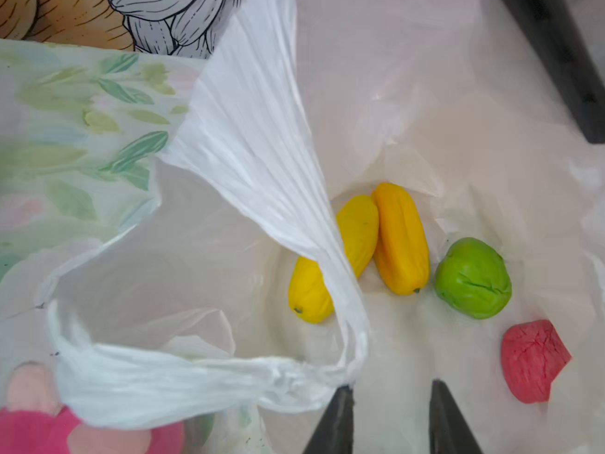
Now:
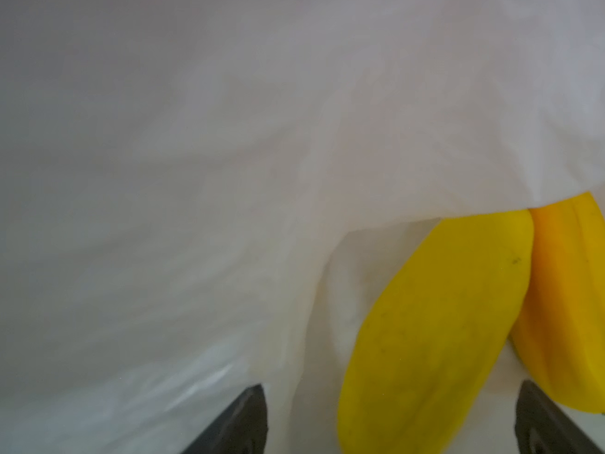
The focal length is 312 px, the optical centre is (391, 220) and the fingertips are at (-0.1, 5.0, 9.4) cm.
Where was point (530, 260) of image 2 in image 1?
[377, 226]
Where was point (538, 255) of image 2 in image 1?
[381, 224]
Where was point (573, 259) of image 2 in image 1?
[396, 224]
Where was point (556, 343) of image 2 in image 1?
[389, 260]
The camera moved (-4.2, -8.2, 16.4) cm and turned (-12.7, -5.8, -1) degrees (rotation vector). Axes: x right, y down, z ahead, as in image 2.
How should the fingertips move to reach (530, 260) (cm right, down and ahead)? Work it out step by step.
Match in image 1: (377, 226)
Lens distortion: small
With the camera's turn undone = (377, 226) rotated by (12.7, 5.8, 1) degrees = (409, 156)
Disparity in x = 409 - 530 = -121 px
Pixels from centre = 409 - 391 = 18 px
Depth = (focal length * move right - pixels from centre * move ahead) / disparity = (312 * (-4.2) - 18 * 16.4) / (-121) = (-1310.4 - 295.2) / (-121) = -1605.6 / (-121) = 13.3 cm
Right of the camera ~ 5.9 cm
Down from the camera ~ 1.5 cm
From the fingertips = (right, down, depth) - fingertips = (5.9, 1.5, 13.3) - (-0.1, 5.0, 9.4) = (6.0, -3.5, 3.9) cm
Would closing now pinch that exact spot? no
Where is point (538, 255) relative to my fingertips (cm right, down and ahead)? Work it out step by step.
Match in image 1: (381, 224)
Lens distortion: small
With the camera's turn undone = (381, 224) rotated by (12.7, 5.8, 1) degrees = (413, 154)
Disparity in x = 413 - 538 = -125 px
Pixels from centre = 413 - 391 = 22 px
Depth = (focal length * move right - pixels from centre * move ahead) / disparity = (312 * (-4.2) - 22 * 16.4) / (-125) = (-1310.4 - 360.8) / (-125) = -1671.2 / (-125) = 13.4 cm
Right of the camera = (x - centre x) * depth / focal length = (538 - 391) * 13.4 / 312 = 6.3 cm
Down from the camera = (y - centre y) * depth / focal length = (255 - 220) * 13.4 / 312 = 1.5 cm
From the fingertips = (right, down, depth) - fingertips = (6.3, 1.5, 13.4) - (-0.1, 5.0, 9.4) = (6.4, -3.5, 4.0) cm
Would closing now pinch that exact spot? no
